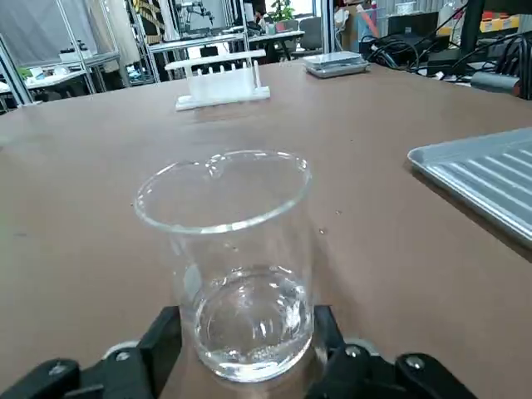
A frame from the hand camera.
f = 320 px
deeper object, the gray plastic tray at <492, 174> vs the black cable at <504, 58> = black cable
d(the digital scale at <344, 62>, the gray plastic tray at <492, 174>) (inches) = 26.0
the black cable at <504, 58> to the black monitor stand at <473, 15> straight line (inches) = 17.6
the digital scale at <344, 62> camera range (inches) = 34.1
